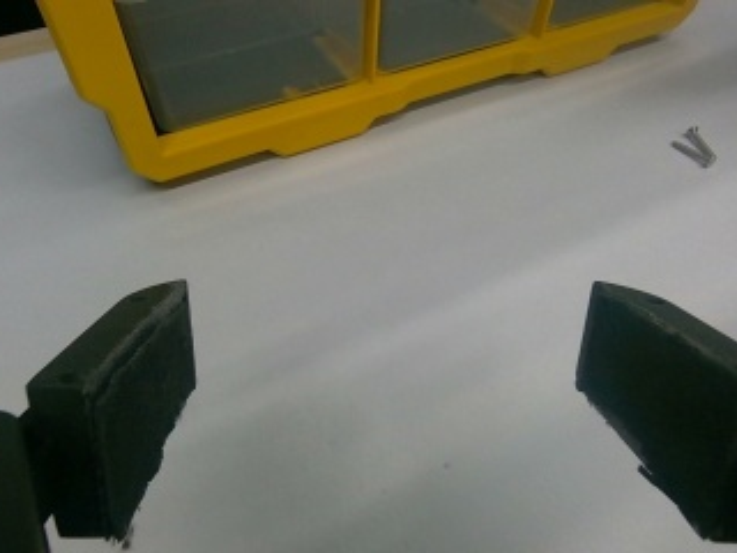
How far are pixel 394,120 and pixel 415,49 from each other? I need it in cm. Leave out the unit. 4.2
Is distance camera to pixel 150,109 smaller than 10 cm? No.
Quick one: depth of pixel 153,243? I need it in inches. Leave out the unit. 9.4
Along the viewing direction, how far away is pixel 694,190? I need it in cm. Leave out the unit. 28.2
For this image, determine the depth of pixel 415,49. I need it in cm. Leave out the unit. 28.7
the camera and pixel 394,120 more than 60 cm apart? No.
